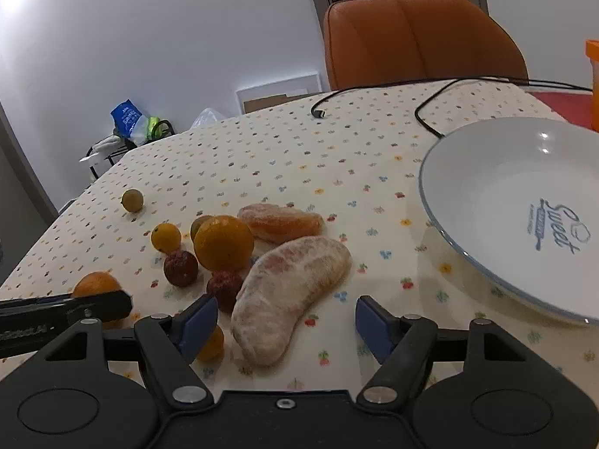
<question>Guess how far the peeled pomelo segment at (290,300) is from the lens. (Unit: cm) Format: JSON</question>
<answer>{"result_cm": 17.0}</answer>
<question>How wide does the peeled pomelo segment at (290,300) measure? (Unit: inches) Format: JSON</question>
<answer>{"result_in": 1.6}</answer>
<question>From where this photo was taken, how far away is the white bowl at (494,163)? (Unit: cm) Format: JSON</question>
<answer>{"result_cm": 20.8}</answer>
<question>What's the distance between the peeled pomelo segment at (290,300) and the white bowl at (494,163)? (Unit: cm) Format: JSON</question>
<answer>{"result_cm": 18.4}</answer>
